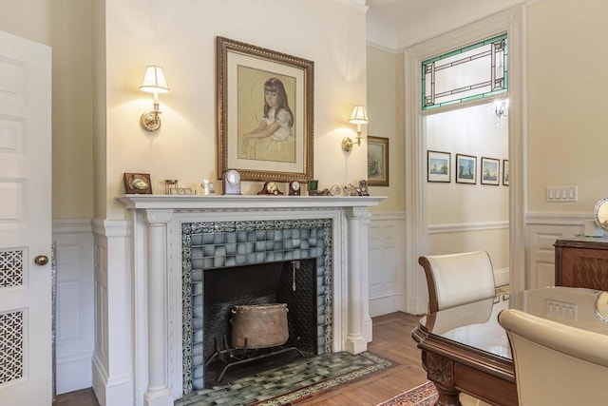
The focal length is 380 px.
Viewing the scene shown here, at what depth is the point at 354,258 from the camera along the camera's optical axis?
318 cm

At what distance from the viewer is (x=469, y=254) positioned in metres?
2.02

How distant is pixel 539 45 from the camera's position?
10.6 ft

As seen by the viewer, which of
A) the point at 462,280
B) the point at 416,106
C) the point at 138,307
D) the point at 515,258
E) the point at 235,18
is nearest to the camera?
the point at 462,280

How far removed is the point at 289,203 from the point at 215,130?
2.41 feet

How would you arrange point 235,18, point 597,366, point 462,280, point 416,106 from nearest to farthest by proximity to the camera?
point 597,366 → point 462,280 → point 235,18 → point 416,106

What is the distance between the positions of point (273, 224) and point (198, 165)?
696 millimetres

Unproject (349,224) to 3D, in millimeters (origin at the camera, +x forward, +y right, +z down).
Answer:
(3189, 379, 183)

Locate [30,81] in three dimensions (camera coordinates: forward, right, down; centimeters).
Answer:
(219, -158, -70)

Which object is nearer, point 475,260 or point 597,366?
point 597,366

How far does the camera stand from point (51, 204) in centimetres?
242

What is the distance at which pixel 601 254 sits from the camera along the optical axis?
8.17 ft

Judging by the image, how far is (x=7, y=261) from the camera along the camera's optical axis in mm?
2105

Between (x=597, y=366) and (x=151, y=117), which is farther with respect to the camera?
(x=151, y=117)

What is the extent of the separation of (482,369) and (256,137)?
2124mm

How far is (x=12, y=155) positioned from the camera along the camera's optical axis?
2.13 m

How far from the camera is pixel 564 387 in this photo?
81 centimetres

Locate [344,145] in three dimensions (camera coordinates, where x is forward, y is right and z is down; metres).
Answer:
(3.29, 0.35, -0.49)

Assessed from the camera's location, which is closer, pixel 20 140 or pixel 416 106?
pixel 20 140

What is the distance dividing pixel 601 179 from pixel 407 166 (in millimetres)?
1775

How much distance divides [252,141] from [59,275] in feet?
5.21

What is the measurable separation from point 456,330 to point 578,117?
2548mm

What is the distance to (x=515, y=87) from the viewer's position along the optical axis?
11.0ft
